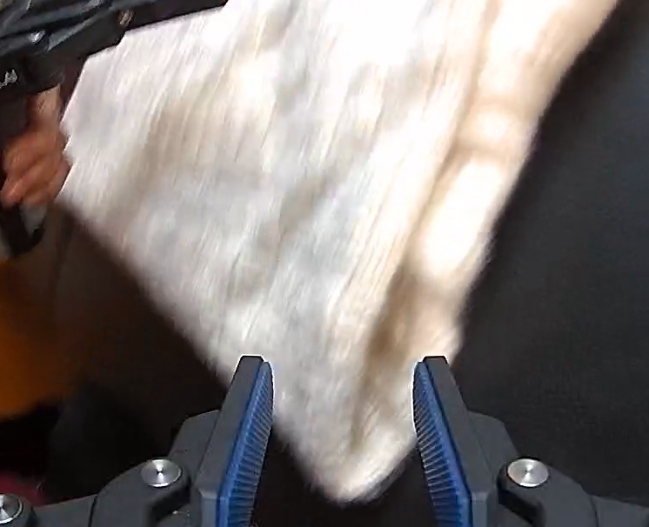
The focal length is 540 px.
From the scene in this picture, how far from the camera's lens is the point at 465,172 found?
0.166m

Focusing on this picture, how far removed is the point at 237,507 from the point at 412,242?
107 millimetres

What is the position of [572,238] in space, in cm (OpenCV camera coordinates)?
(7.5, -0.7, 14.9)

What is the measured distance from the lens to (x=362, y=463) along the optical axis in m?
0.173

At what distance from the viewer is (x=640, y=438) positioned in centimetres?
11.9

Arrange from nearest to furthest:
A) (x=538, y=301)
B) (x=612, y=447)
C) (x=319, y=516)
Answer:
1. (x=612, y=447)
2. (x=538, y=301)
3. (x=319, y=516)

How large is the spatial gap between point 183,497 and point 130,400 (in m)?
0.280

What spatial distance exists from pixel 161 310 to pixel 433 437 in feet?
0.842

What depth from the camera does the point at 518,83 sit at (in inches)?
6.27

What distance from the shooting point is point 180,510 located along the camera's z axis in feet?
0.249

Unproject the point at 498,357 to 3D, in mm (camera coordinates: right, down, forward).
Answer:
(54, 30, 158)

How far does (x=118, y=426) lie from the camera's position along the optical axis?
329mm

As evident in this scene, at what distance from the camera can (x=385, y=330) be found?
17.4 cm

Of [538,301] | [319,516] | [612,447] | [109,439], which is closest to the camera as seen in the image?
[612,447]

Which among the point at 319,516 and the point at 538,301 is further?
the point at 319,516

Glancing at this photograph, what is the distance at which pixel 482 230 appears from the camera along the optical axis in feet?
0.537

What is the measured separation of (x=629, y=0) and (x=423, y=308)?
0.129 metres

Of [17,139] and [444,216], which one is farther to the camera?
[17,139]

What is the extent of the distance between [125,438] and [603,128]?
0.317m

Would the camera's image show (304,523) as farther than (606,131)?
Yes

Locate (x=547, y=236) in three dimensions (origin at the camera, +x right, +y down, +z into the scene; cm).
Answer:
(6.9, -0.8, 15.6)

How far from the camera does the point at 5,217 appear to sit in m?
0.226

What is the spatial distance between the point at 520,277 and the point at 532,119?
5.2cm
